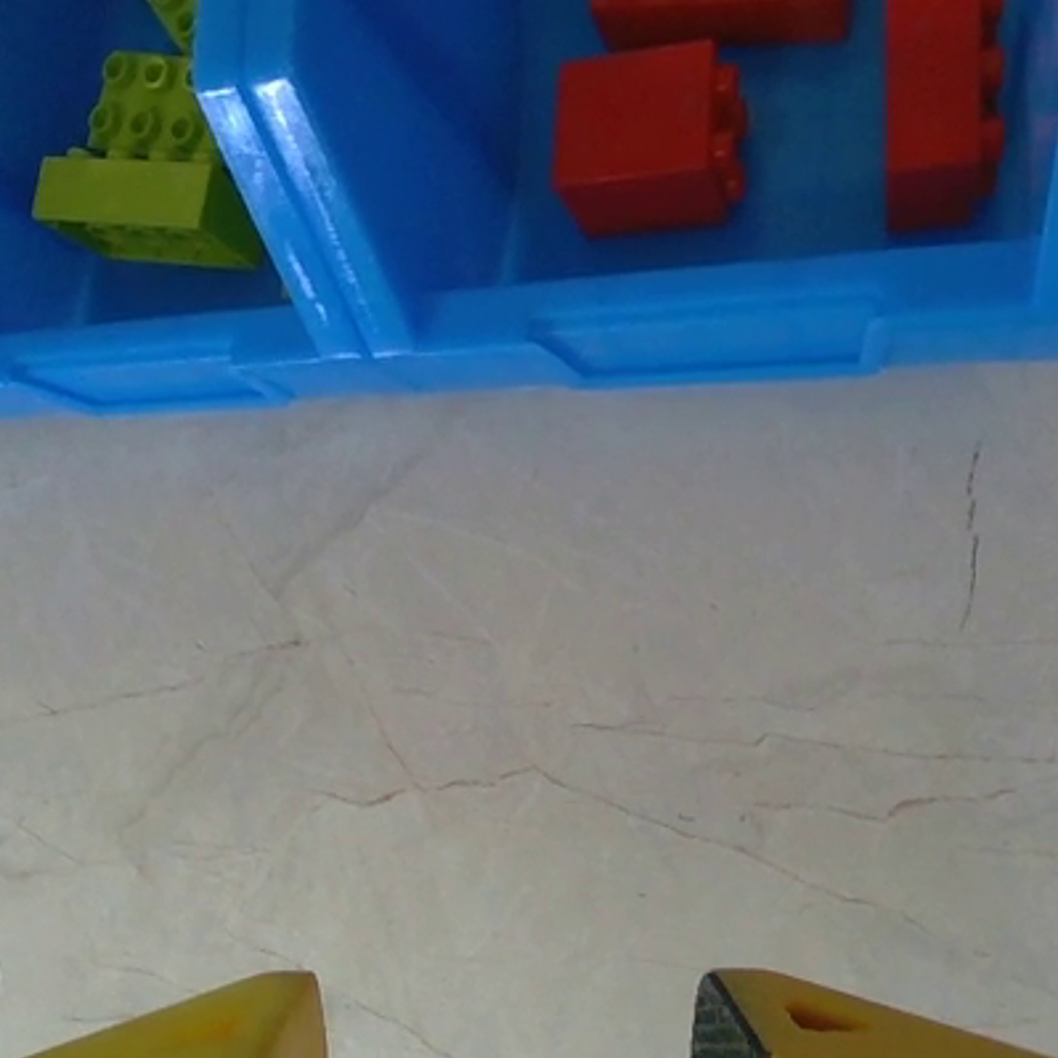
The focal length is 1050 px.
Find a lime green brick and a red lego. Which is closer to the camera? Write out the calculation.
Lime green brick: pixel (131, 208), depth: about 30.1 cm
Red lego: pixel (650, 133), depth: about 24.6 cm
Compare the depths: 24.6 < 30.1
Closer to the camera: red lego
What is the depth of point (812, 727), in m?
0.257
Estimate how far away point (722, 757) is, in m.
0.264
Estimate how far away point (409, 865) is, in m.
0.294
